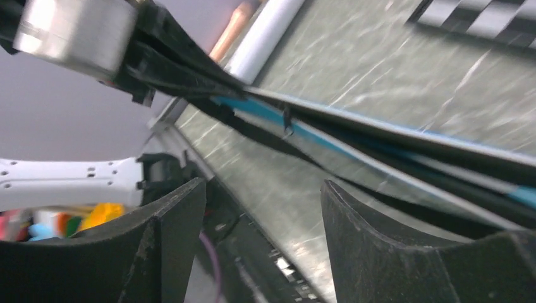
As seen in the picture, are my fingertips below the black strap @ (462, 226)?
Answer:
no
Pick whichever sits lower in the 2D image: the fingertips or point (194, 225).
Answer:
point (194, 225)
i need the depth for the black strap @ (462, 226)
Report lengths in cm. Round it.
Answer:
31
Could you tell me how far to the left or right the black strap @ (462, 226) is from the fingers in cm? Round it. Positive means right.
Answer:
22
